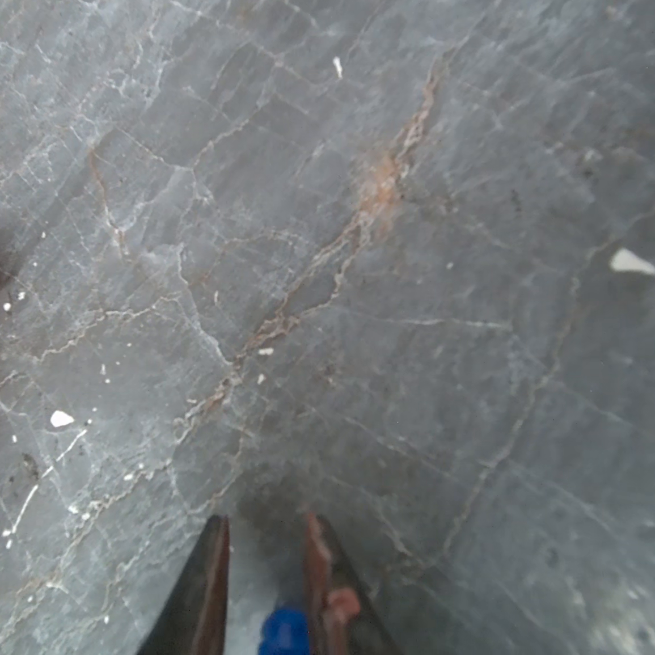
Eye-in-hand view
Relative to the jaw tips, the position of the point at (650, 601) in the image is lower.
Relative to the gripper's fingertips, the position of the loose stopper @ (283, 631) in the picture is lower.
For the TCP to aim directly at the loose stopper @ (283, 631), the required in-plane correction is 0.3cm right and 1.9cm down.
